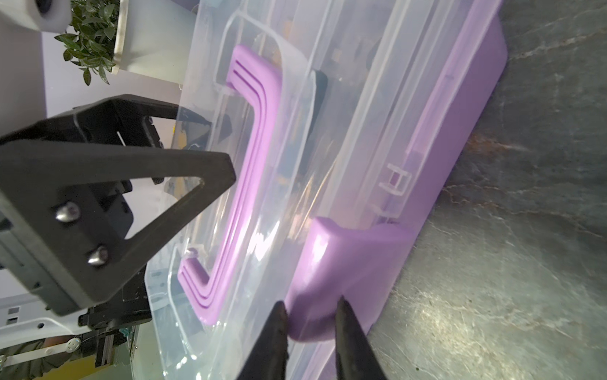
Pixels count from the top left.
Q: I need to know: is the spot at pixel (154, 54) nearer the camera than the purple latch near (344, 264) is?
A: No
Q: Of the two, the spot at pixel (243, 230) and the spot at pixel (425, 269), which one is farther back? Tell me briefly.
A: Farther: the spot at pixel (425, 269)
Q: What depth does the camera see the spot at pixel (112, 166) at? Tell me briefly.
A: It's about 9.7 cm away.
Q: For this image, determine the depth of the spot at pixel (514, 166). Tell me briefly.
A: Around 13.2 cm.
